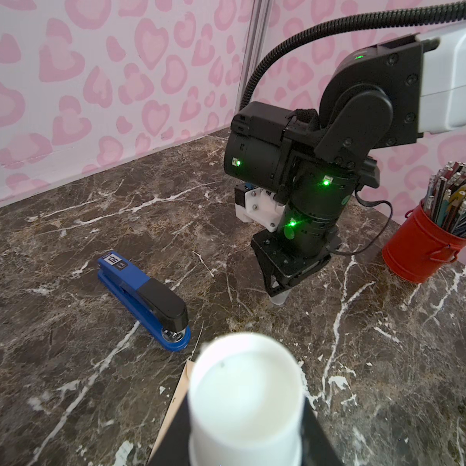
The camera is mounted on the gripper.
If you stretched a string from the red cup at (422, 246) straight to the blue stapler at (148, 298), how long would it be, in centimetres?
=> 43.2 centimetres
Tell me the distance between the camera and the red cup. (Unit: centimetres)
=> 43.5 centimetres
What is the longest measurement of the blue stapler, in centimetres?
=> 15.2 centimetres
